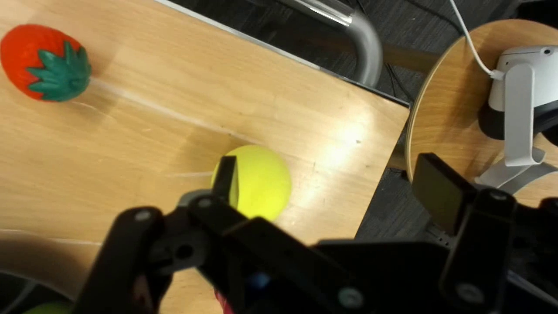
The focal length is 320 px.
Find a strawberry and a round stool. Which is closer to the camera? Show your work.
Strawberry: at (41, 63), depth ≈ 17.6 cm
Round stool: at (429, 114), depth ≈ 40.5 cm
Compare the depths: 17.6 < 40.5
Closer: strawberry
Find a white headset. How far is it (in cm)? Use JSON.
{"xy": [518, 104], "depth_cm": 38.4}
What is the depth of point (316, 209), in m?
0.291
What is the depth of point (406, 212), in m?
1.410
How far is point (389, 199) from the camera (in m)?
1.376
